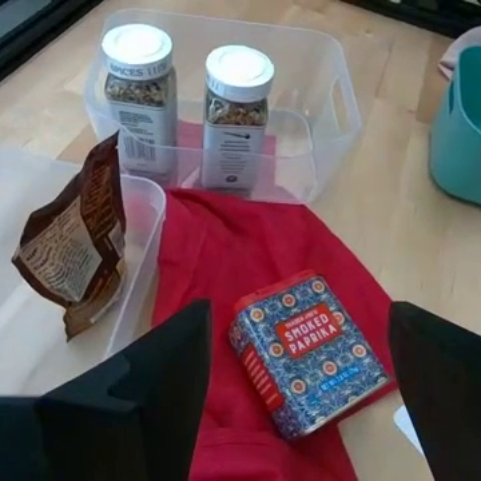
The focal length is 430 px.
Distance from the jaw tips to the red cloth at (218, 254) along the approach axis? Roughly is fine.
18 cm

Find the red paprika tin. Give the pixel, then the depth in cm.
(313, 354), 24 cm

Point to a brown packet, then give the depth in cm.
(72, 247), 23 cm

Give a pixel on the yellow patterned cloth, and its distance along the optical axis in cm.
not in view

